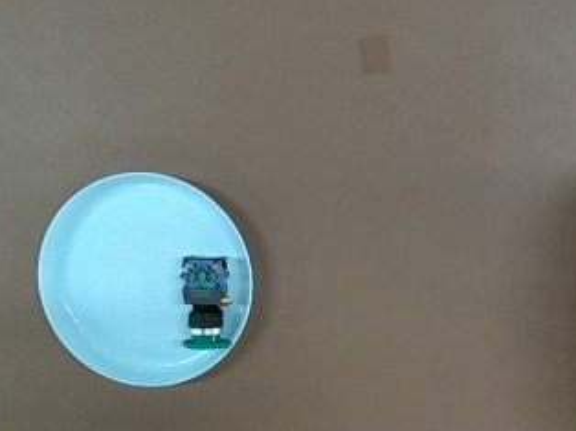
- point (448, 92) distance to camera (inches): 23
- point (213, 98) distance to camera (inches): 25
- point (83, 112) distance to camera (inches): 25
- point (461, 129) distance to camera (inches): 23
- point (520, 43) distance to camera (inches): 23
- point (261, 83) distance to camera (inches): 24
